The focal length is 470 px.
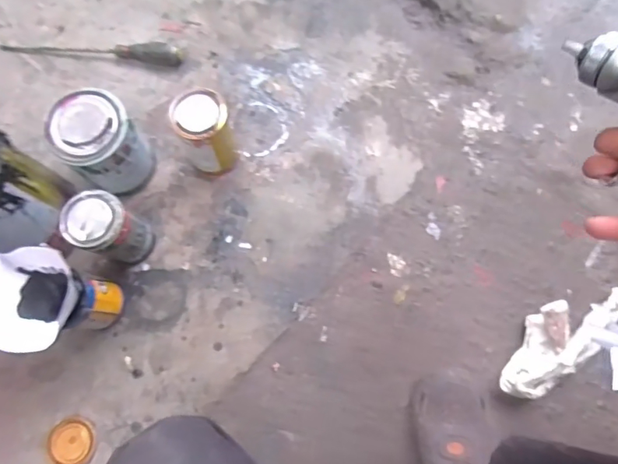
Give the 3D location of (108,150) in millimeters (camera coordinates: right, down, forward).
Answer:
(-249, -101, 584)

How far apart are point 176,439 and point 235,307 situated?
246 mm

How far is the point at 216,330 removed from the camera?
66.3 cm

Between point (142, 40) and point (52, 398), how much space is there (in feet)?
1.81

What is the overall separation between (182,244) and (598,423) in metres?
0.64

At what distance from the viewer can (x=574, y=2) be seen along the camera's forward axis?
2.575 feet

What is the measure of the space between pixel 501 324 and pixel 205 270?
433 mm

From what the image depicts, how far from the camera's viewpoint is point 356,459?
0.65 metres

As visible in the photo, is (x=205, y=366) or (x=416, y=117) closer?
(x=205, y=366)

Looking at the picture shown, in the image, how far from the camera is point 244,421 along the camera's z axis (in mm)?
643

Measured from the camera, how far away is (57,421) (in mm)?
631

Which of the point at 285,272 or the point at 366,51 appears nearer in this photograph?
the point at 285,272

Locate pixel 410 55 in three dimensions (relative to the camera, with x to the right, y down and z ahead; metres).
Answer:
(0.163, -0.283, 0.754)

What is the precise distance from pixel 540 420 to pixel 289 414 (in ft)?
1.13

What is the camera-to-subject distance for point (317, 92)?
29.13 inches

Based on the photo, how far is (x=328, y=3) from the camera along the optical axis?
78.3 cm

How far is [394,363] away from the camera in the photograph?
2.194ft

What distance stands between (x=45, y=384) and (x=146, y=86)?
460 millimetres

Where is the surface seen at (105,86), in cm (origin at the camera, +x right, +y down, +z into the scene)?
(-32.7, -23.4, 75.5)

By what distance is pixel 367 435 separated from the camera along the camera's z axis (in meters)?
0.65

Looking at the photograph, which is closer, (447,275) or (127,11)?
(447,275)
